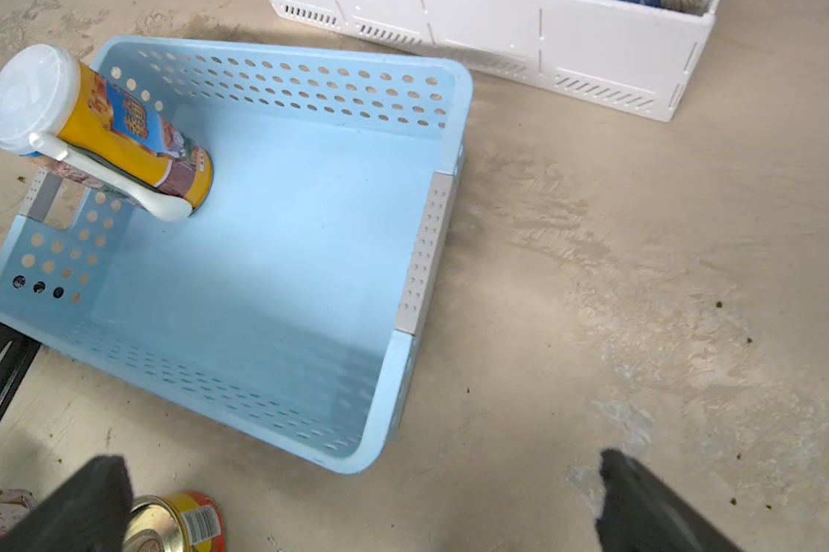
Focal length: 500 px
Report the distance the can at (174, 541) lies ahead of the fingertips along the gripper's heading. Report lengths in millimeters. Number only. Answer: 113
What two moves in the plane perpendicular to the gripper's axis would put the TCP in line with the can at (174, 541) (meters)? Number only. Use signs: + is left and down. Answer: (0.109, 0.202)
